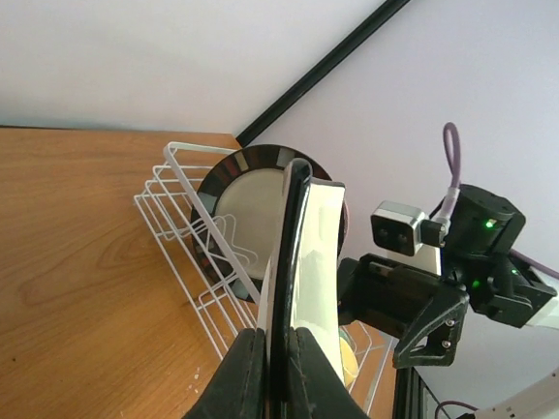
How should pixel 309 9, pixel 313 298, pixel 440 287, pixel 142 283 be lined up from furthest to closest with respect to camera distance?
pixel 309 9
pixel 142 283
pixel 440 287
pixel 313 298

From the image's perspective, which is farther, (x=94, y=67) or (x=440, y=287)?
(x=94, y=67)

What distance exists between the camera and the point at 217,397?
2.34 inches

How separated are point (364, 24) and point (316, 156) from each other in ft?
1.069

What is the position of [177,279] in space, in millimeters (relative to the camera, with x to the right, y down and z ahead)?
(-137, 94, 503)

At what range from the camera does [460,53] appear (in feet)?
2.762

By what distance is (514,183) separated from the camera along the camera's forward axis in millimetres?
838

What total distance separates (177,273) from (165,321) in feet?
0.264

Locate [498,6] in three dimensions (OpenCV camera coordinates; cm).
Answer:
(45.6, -42.4, 80.2)

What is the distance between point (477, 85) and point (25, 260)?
892mm

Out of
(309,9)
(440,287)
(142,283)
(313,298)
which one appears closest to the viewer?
(313,298)

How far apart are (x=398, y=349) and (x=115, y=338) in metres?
0.276

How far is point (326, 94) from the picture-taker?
958mm

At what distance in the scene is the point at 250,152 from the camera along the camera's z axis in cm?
53.8

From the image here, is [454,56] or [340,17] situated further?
[454,56]

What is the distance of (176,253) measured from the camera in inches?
21.06

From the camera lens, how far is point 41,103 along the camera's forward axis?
456mm

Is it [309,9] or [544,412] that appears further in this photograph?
[309,9]

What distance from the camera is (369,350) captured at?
82.2 cm

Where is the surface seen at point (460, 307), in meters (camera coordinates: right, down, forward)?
(0.147, 0.080, 0.311)

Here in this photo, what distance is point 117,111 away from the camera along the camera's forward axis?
57.4 cm

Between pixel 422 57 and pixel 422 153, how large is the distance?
0.216m

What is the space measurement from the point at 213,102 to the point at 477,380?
0.893 metres
